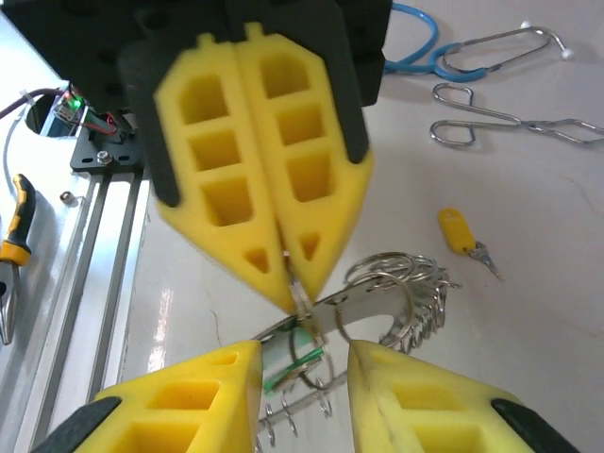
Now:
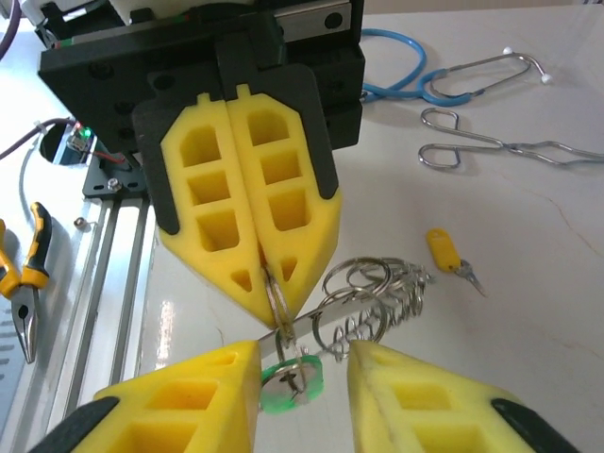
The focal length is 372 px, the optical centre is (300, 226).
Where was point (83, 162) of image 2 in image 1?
[72, 135]
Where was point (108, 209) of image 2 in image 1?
[97, 183]
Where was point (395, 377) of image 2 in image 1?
on the gripper
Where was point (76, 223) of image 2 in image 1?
[63, 197]
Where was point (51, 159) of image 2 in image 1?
[38, 131]
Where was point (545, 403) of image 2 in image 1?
[569, 397]
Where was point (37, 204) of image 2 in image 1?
[20, 176]
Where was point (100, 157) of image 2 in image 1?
[90, 128]
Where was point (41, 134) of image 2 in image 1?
[27, 105]
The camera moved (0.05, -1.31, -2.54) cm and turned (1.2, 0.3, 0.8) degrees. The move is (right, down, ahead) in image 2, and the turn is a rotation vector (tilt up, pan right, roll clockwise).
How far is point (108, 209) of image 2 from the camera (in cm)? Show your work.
In image 1: (97, 183)
Lens distortion: small
Corrected for the turn = (97, 183) rotated by (-1.2, -0.3, -0.8) degrees = (94, 194)
Parallax in y = 194 - 209 = -15 px
Pixels from centre = 194 - 226 = -32 px
Depth = (focal length * move down - pixels from centre * move ahead) / parallax = (372 * (-1.31) - (-32) * (-2.54)) / (-15) = (-487.32 - 81.28) / (-15) = -568.6 / (-15) = 37.9 cm
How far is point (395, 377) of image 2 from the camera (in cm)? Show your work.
In image 1: it moves with the camera, so can't triangulate
Depth by eye ~ 7.1 cm
